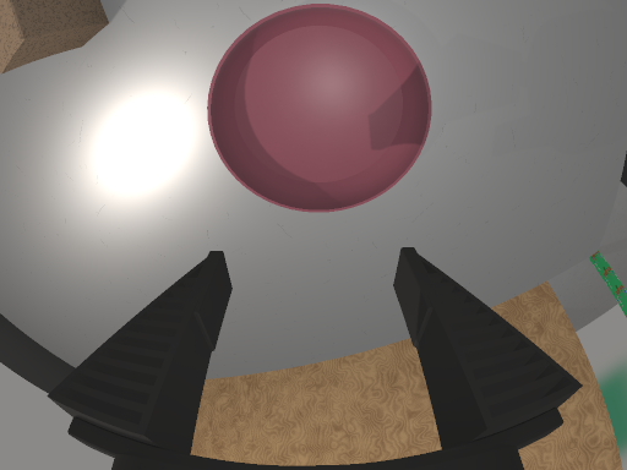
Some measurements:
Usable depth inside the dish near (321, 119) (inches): 0.7
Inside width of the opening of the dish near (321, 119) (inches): 4.3
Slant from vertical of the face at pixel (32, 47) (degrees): 0
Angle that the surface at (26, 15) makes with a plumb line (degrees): 0
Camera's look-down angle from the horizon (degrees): 49
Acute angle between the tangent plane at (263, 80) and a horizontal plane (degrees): 0
